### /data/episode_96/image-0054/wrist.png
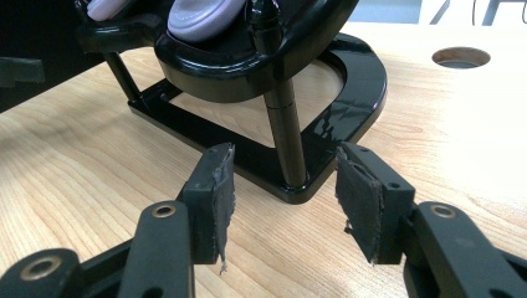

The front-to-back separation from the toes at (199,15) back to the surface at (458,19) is 150.5 centimetres.
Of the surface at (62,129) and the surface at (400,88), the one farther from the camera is the surface at (62,129).
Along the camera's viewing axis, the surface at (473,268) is 4.8 centimetres out.
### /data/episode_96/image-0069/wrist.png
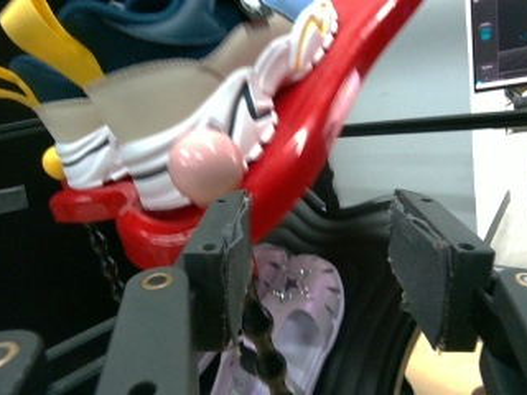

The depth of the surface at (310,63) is 22.6 centimetres.
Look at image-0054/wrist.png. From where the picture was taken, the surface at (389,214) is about 6.7 centimetres away.
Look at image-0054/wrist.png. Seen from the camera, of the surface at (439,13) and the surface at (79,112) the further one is the surface at (439,13).
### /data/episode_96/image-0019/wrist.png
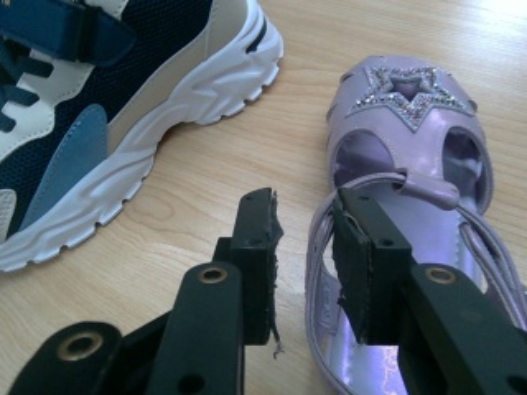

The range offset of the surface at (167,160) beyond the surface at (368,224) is 12.6 centimetres.
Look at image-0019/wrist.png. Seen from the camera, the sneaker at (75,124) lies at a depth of 15.7 centimetres.
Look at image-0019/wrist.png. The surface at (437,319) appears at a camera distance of 5.6 centimetres.
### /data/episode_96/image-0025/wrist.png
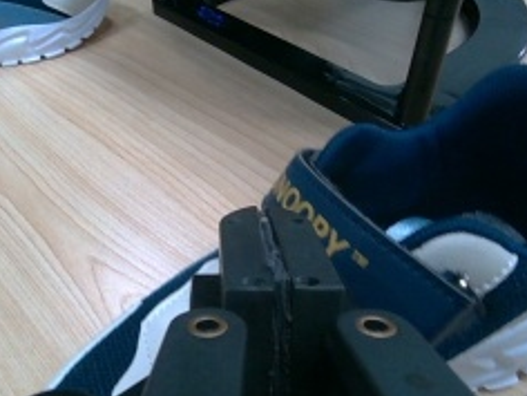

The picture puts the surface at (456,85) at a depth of 31.9 centimetres.
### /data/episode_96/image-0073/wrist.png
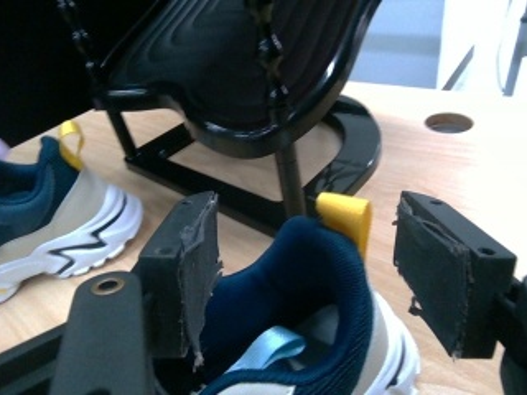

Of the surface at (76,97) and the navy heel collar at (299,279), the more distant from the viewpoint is the surface at (76,97).
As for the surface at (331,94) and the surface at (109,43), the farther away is the surface at (109,43).
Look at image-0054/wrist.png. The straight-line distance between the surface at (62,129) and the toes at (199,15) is 29.9 centimetres.
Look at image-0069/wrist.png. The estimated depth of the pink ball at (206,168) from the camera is 16.9 centimetres.
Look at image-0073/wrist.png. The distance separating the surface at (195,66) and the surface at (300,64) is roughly 10.6 centimetres.
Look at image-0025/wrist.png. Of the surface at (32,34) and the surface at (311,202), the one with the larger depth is the surface at (32,34).
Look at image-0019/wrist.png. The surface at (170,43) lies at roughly 16.5 centimetres from the camera.
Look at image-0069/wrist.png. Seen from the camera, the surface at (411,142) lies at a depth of 160.6 centimetres.
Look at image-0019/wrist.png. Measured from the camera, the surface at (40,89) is 15.2 centimetres away.
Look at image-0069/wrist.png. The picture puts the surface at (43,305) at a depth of 115.5 centimetres.
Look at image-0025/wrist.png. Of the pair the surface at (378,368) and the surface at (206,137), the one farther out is the surface at (206,137).
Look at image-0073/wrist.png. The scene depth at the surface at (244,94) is 25.9 centimetres.
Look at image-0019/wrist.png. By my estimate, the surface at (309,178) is 18.8 centimetres from the camera.
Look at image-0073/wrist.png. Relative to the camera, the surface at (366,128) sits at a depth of 38.6 centimetres.
